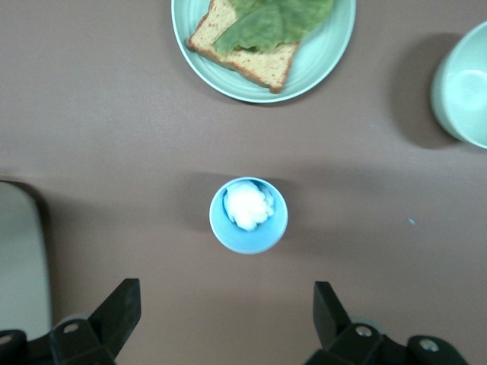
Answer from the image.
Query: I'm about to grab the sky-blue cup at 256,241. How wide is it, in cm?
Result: It measures about 8.2 centimeters.
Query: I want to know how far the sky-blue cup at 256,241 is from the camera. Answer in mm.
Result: The depth is 320 millimeters.
